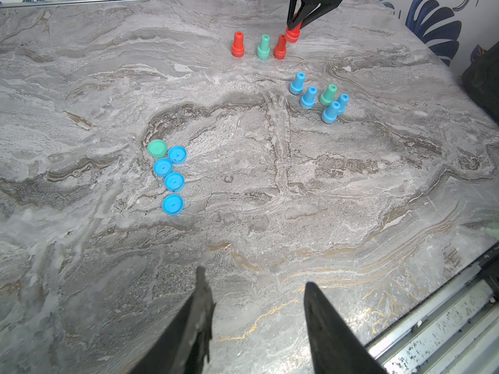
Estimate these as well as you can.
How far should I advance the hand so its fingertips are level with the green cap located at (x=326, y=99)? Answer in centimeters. 35.2 cm
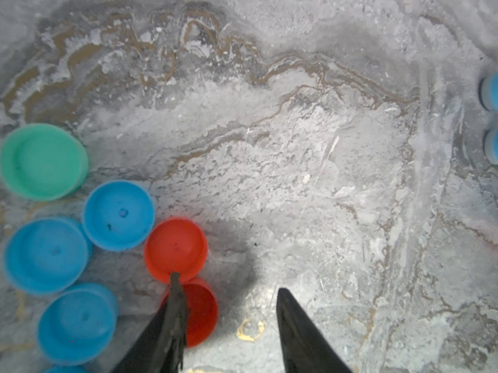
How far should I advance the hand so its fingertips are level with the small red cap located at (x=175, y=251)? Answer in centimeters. 0.9 cm
